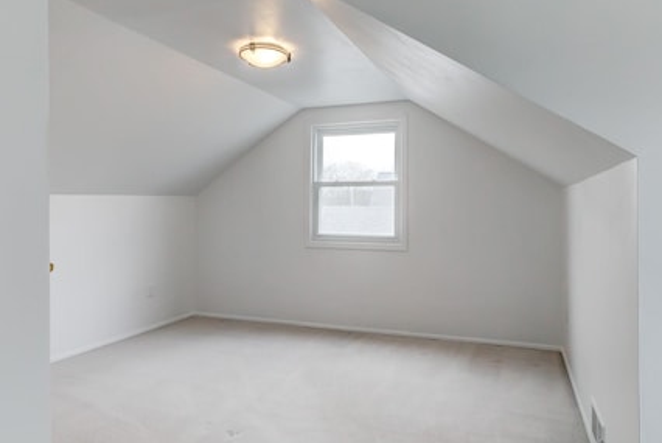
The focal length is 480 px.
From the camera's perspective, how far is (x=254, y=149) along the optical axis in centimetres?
520

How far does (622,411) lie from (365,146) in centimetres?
349

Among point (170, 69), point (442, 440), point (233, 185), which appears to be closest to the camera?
point (442, 440)

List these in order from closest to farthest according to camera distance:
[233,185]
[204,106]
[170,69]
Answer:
[170,69], [204,106], [233,185]

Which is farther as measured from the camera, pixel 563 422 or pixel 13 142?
pixel 563 422

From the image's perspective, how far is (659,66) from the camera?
57.2 inches

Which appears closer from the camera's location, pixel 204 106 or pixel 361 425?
pixel 361 425

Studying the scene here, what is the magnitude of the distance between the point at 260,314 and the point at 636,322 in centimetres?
413

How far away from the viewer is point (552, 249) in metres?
4.06

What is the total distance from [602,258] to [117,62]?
9.56 feet

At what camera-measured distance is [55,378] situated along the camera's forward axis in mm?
3443

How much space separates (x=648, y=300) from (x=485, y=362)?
2.41 m

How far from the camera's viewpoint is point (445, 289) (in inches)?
175

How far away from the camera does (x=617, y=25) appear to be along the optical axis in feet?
4.92

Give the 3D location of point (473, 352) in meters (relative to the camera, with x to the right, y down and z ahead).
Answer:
(1.19, 1.09, 4.01)

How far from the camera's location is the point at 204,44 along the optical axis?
9.95 ft

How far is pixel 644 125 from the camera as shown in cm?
147

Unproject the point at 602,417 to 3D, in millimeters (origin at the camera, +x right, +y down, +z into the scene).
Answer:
(1226, 884, 2148)

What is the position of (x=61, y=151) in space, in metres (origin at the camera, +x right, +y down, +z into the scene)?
(-1.90, -0.49, 3.49)

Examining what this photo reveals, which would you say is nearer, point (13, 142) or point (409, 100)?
point (13, 142)

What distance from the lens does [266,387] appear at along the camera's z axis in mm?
3259

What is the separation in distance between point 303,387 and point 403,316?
1.61m

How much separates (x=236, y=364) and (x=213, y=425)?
105 centimetres
